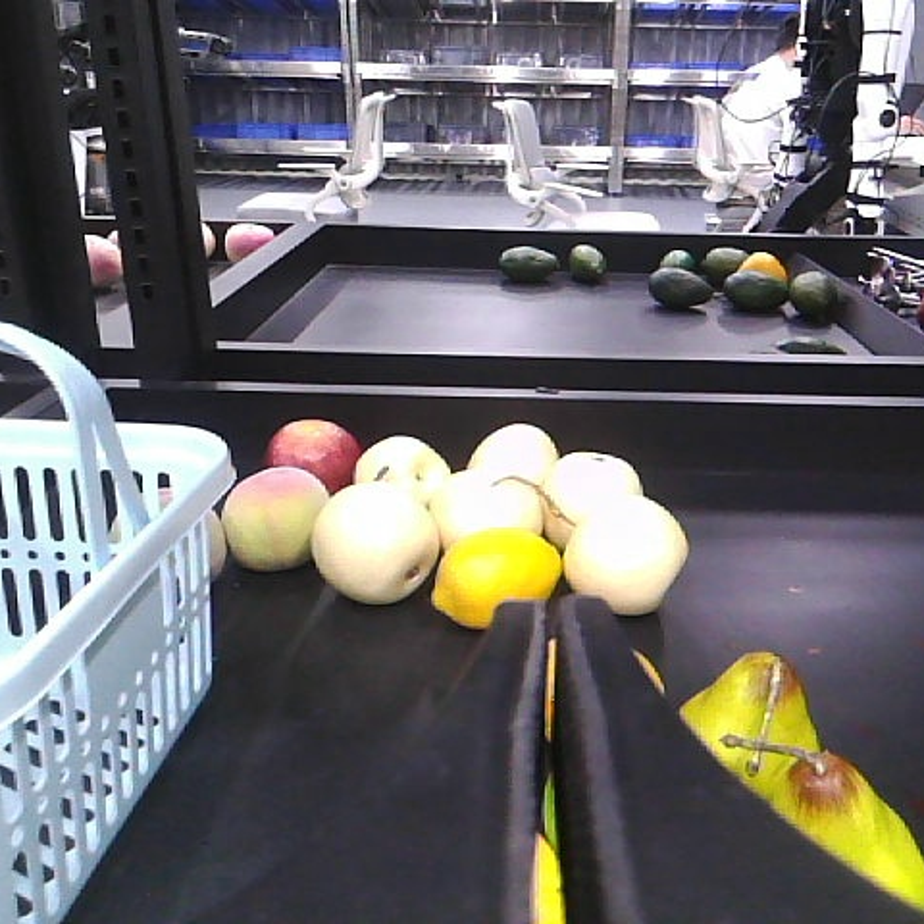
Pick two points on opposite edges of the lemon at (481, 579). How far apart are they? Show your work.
True span ~ 8.6 cm
Edge pixels: (434, 602), (552, 545)
Apparent span = sqrt((552 - 434)**2 + (602 - 545)**2) = 131 px
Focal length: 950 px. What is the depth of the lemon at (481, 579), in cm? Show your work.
Distance from the camera = focal length * true span / apparent span = 950 * 8.6 / 131 = 62.4 cm
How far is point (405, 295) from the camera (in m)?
1.424
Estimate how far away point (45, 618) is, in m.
0.587
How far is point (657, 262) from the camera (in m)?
1.599
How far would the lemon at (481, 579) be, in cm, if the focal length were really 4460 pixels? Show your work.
Distance from the camera = focal length * true span / apparent span = 4460 * 8.6 / 131 = 292.8 cm
